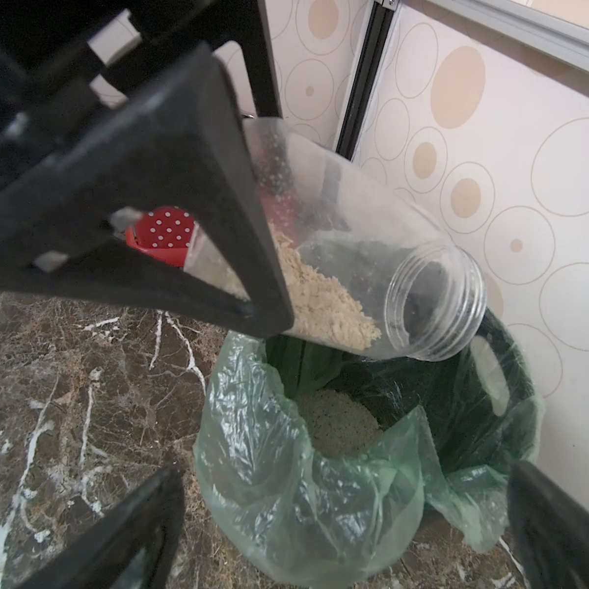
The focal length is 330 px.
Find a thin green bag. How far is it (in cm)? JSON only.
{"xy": [321, 518], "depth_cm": 13.4}
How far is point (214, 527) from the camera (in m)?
0.328
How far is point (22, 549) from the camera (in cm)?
27.9
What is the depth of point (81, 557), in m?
0.064
